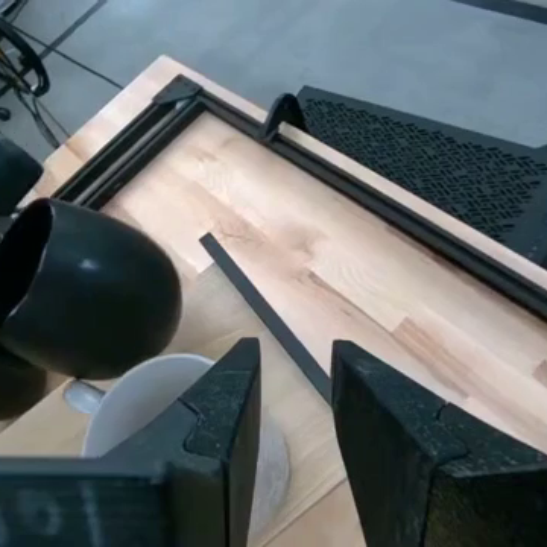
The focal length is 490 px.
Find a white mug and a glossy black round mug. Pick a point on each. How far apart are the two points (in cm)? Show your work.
White mug: at (148, 388), depth ≈ 28.3 cm
Glossy black round mug: at (78, 309), depth ≈ 26.6 cm
Difference across the image ≈ 5.8 cm
Depth difference = 28.3 - 26.6 = 1.7 cm
Total distance = √(difference across the image² + depth difference²) = √(5.8² + 1.7²) = 6.0 cm
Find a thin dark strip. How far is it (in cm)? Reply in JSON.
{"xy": [266, 318], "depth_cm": 33.6}
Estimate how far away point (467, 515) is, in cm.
5.1
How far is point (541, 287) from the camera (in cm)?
45.5
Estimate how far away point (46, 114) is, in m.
2.36
